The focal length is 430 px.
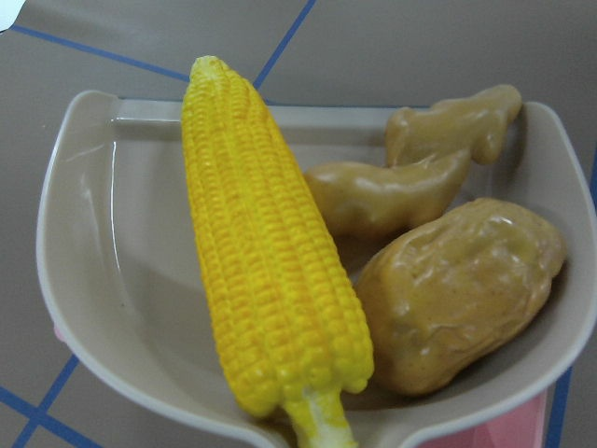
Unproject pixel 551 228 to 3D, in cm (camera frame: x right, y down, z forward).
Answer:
(9.9, 0.1, 17.0)

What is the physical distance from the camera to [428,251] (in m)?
0.168

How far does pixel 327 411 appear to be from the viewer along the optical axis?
133 millimetres

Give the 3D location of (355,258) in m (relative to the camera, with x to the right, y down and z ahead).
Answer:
(0.028, 0.016, 0.214)

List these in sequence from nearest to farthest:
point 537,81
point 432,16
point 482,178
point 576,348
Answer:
1. point 576,348
2. point 482,178
3. point 537,81
4. point 432,16

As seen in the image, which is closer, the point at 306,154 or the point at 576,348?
the point at 576,348

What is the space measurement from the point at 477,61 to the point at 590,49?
0.489ft

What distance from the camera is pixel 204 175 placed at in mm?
174

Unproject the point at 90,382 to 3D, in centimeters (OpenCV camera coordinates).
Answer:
(-18.5, 13.9, 38.6)

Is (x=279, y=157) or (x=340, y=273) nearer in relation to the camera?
(x=340, y=273)

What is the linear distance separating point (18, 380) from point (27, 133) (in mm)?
300

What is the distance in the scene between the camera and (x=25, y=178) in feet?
1.625

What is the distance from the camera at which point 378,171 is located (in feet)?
0.687

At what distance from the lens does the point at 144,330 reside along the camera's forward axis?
20.0cm

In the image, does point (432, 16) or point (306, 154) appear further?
point (432, 16)

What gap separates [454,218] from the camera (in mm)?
174

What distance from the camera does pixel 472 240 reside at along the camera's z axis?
16.5cm

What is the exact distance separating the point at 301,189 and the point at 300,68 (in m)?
0.434

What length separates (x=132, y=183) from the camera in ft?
0.765

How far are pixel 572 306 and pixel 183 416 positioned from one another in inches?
5.76

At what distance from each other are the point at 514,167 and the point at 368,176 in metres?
0.088

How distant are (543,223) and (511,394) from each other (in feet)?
0.225

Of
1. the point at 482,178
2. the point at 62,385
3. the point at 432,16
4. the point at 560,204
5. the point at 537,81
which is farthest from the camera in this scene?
the point at 432,16
